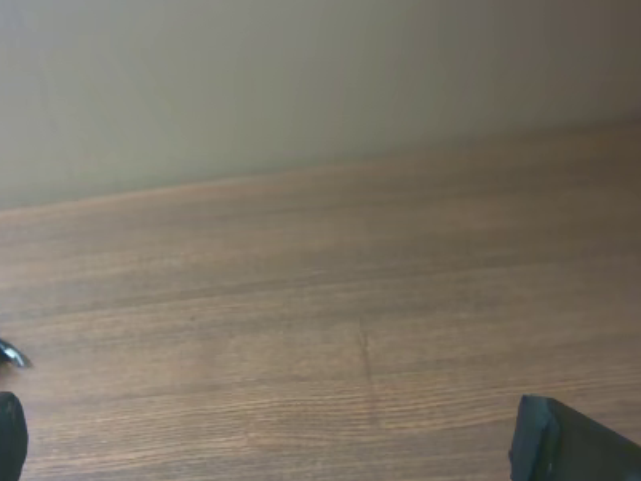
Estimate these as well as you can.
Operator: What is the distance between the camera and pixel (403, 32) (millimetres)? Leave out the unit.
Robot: 569
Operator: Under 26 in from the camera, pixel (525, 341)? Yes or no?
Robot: yes
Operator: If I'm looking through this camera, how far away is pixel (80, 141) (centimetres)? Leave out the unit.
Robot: 57.9
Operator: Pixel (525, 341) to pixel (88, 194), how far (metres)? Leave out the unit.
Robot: 0.507
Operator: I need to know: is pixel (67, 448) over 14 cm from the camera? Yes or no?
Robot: yes
